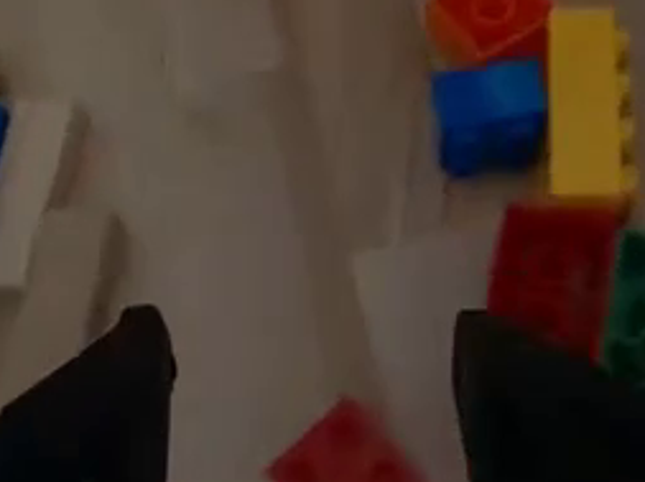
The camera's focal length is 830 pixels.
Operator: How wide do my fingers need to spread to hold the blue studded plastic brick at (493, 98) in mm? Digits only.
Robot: 30
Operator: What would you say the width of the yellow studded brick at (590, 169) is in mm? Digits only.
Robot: 23
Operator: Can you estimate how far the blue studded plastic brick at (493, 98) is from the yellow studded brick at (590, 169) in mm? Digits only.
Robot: 35
